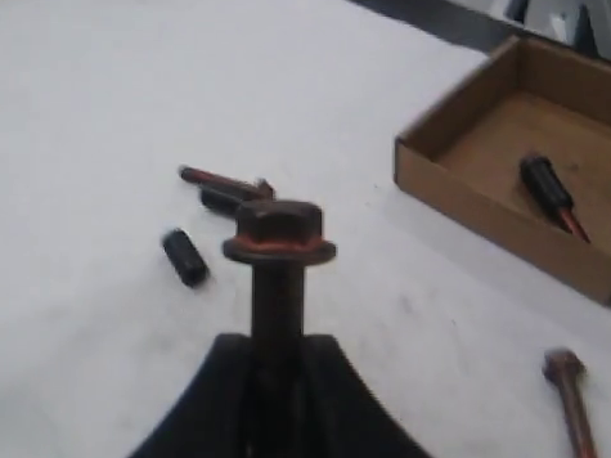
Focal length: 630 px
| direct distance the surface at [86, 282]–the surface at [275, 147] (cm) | 16.6 |
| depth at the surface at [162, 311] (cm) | 37.5 |
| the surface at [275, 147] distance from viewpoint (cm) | 46.5 |
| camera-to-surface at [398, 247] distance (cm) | 40.1 |
